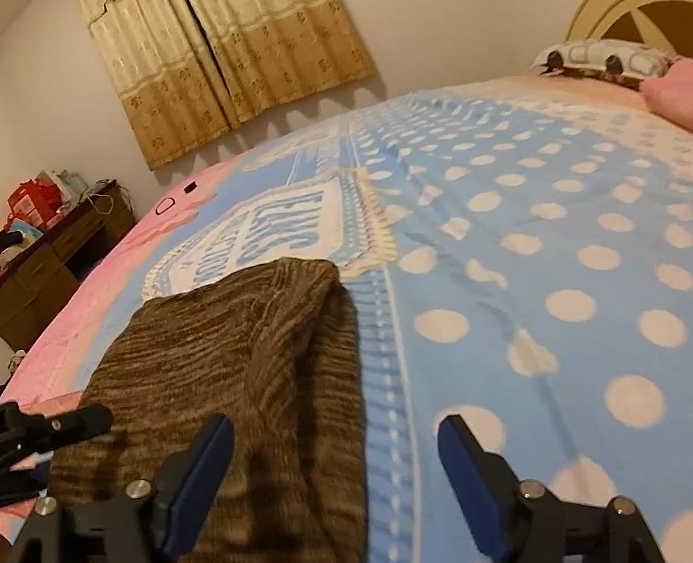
The z-distance from the camera to the surface at 276,191 is 53.3 centimeters.
Out of the surface at 228,297 and the surface at 94,151, closest to the camera is the surface at 228,297.
The z-distance from the camera to the surface at 398,67 is 175.2 centimeters.
The image puts the surface at 178,300 at a depth of 25.4 centimeters.
Between the surface at 333,492 and the surface at 165,365, the one closer to the camera is the surface at 333,492.
